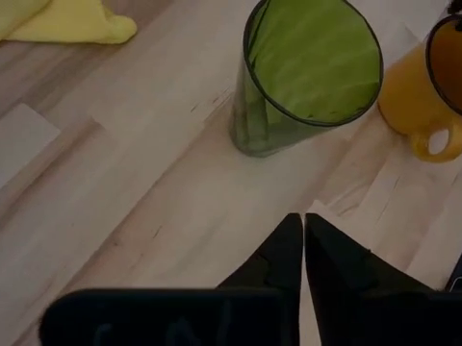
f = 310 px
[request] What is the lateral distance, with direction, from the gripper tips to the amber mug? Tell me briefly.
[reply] 13.6cm to the right, more or less.
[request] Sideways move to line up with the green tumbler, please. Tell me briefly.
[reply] 1.7cm to the right.
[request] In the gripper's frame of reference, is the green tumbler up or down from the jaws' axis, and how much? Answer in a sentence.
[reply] Offset is 5.2cm up.
